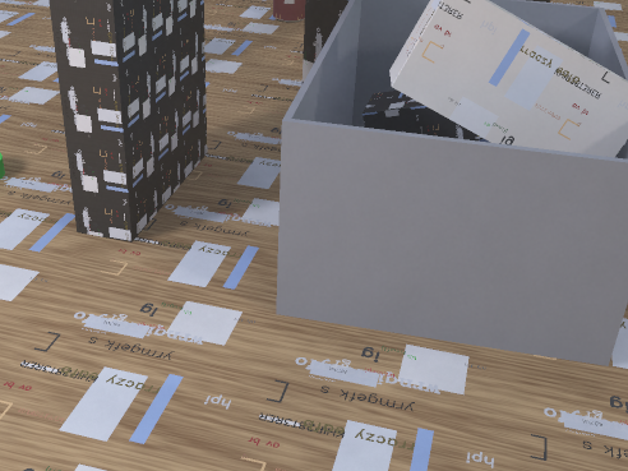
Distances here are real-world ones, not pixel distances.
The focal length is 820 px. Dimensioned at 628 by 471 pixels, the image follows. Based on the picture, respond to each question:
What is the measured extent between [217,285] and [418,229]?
19.0cm

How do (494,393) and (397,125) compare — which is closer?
(494,393)

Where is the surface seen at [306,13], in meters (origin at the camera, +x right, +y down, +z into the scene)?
(-0.008, -0.266, 0.973)

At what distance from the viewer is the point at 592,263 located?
1.914 ft

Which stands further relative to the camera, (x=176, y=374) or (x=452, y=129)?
(x=452, y=129)

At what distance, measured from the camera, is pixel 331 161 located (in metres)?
0.581

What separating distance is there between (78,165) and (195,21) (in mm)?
196

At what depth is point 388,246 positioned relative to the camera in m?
0.608

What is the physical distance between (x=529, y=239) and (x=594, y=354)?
0.371 feet

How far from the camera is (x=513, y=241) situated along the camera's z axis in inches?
23.09

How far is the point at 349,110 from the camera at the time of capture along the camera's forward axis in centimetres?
92.1

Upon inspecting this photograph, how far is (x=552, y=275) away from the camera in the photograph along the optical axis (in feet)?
1.950

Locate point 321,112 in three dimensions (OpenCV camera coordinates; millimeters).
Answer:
(6, -107, 711)

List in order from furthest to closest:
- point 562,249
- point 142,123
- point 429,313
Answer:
1. point 142,123
2. point 429,313
3. point 562,249

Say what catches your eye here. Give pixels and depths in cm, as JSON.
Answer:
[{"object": "box", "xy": [513, 79], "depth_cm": 60.9}]

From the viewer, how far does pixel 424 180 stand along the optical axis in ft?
1.885

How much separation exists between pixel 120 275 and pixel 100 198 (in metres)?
0.076

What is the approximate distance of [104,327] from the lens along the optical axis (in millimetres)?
636
